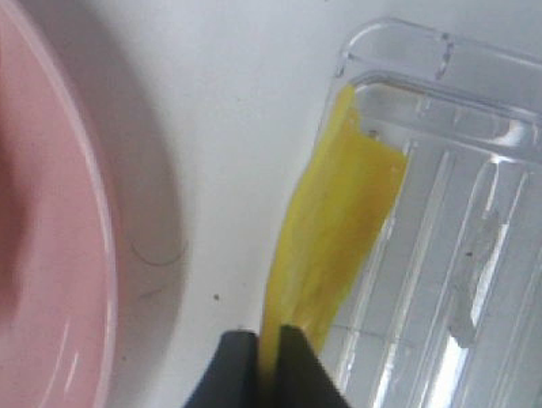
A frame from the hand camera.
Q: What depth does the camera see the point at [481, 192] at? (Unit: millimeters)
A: 188 millimeters
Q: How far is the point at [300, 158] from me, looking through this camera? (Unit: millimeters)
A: 186 millimeters
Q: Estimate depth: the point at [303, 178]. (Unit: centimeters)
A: 18.4 centimeters
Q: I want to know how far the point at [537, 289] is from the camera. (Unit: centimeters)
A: 19.1 centimeters
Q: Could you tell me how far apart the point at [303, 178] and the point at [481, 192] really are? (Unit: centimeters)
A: 4.9 centimeters
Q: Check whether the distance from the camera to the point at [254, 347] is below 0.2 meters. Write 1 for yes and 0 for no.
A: 1
